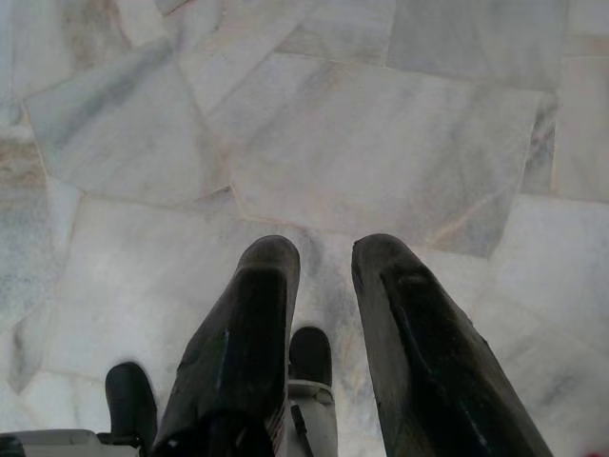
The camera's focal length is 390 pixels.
**Question:** Does the gap between the lens and pixel (151, 50) exceed 170 cm? (yes/no)
**Answer:** no

**Question:** How long would a straight line from pixel (484, 93) to pixel (436, 93) be?
**Answer:** approximately 8.9 cm

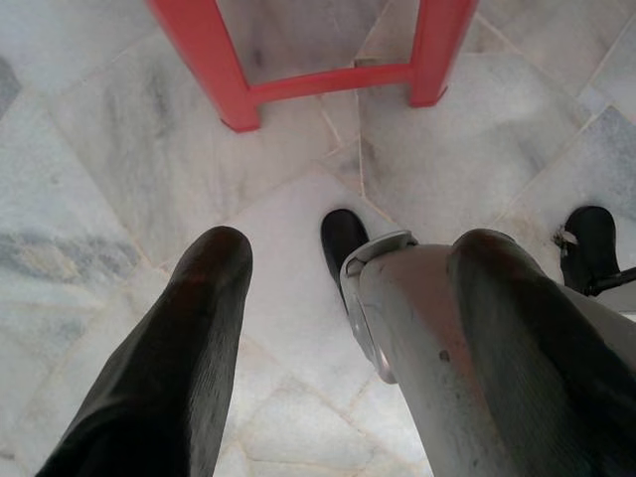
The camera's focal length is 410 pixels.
**Question:** Does the gap between the lens and pixel (589, 39) exceed 30 cm? (yes/no)
**Answer:** yes

**Question:** How long would a straight line from pixel (246, 164) to pixel (214, 296) be?
**Answer:** approximately 57.5 cm

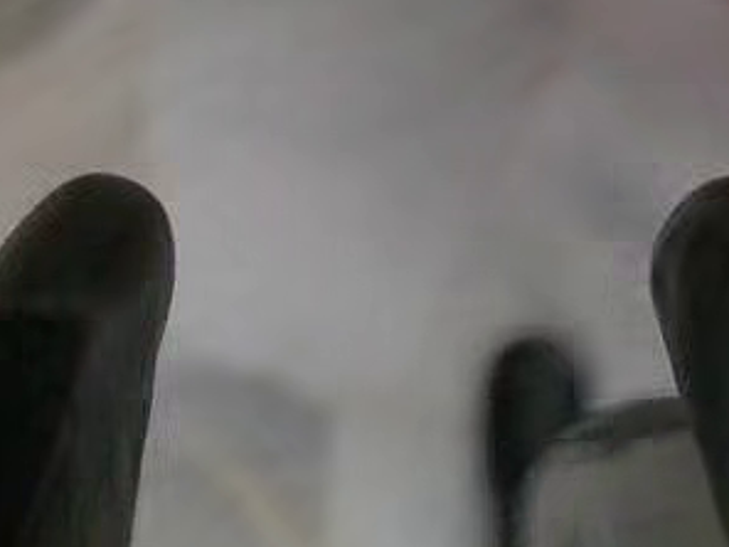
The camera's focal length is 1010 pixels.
**Question:** Does the gap between the lens and pixel (33, 429) exceed 14 cm? (yes/no)
**Answer:** no

**Question:** How long would a straight line from pixel (380, 378) to pixel (444, 393) be?
**Answer:** approximately 4.2 cm

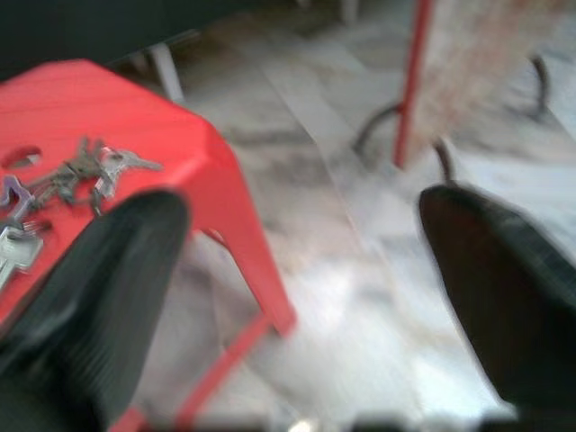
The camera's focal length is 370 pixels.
**Question:** Does the gap between the lens and pixel (19, 259) exceed 45 cm? (yes/no)
**Answer:** no

**Question:** How long would a straight line from pixel (19, 259) to pixel (270, 386) be?
**Answer:** approximately 46.9 cm

